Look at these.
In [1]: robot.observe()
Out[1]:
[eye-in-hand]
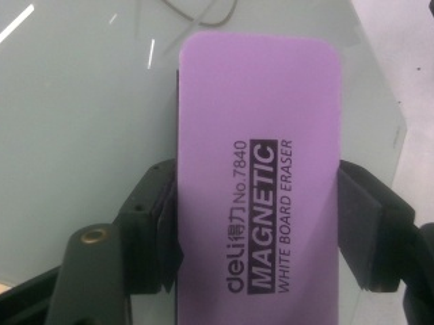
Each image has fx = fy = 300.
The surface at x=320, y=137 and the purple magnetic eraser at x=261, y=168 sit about 2.0 centimetres from each other.
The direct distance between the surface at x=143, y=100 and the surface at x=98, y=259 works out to 7.3 centimetres.
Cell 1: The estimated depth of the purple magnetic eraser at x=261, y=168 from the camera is 8.1 centimetres.
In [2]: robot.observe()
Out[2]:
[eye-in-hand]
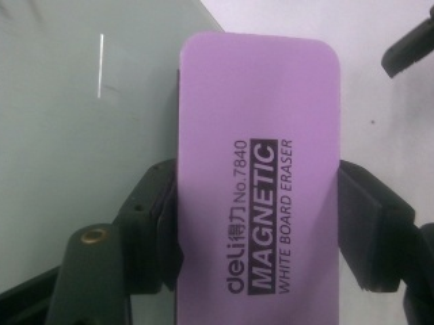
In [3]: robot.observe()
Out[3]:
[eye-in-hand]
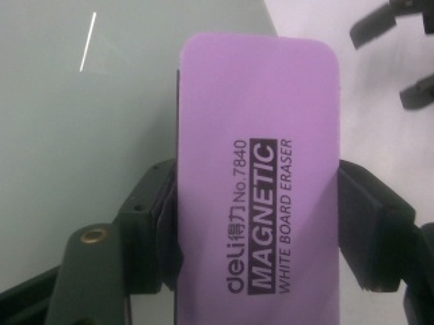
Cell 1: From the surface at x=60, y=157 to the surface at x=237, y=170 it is 6.0 centimetres.
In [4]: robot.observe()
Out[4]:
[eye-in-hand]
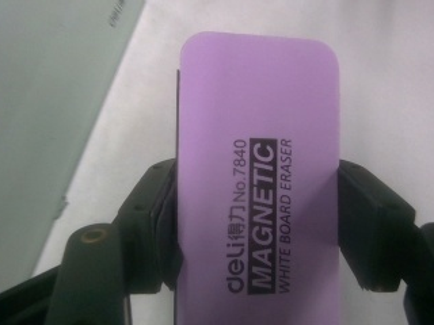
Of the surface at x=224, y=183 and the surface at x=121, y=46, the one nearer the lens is the surface at x=224, y=183.
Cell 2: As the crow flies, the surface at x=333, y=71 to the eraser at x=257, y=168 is 3.8 centimetres.
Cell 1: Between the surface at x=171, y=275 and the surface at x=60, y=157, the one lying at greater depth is the surface at x=60, y=157.
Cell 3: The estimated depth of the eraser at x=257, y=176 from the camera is 8.0 centimetres.
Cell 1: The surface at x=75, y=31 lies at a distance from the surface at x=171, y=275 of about 8.6 centimetres.
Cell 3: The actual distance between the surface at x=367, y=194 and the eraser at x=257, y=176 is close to 2.8 centimetres.
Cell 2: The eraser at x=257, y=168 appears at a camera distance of 8.2 centimetres.
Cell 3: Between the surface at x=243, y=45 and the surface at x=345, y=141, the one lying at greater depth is the surface at x=345, y=141.
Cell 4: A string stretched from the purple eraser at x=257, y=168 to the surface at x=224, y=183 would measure 1.0 centimetres.
